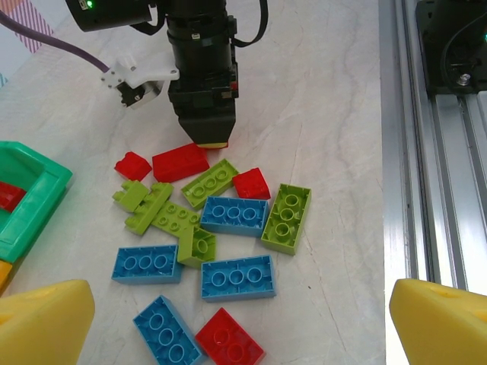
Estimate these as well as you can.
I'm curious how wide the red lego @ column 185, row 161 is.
Approx. 36 millimetres.
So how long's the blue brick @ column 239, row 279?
Approx. 64 millimetres.
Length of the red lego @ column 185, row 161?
Approx. 65 millimetres.
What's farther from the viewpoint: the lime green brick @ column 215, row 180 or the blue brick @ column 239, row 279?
The lime green brick.
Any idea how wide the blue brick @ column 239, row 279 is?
Approx. 34 millimetres.
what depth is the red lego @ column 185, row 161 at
Approx. 349 millimetres.
